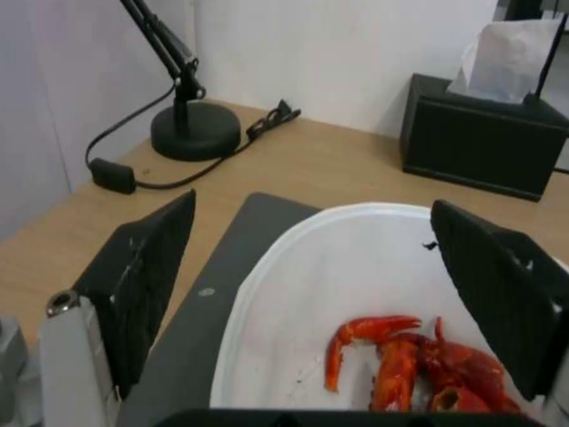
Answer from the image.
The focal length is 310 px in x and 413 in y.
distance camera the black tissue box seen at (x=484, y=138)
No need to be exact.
About 44 centimeters.
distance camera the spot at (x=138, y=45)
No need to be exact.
About 64 centimeters.
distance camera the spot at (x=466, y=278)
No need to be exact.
About 10 centimeters.
